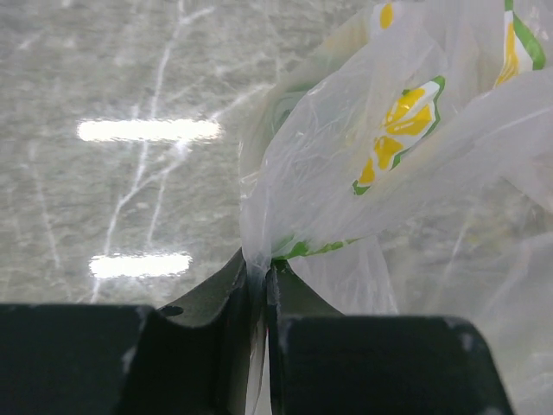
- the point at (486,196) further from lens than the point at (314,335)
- yes
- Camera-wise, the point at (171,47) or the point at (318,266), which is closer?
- The point at (171,47) is closer to the camera.
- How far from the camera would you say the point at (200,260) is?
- 27.8 centimetres or so.
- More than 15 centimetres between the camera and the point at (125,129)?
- yes
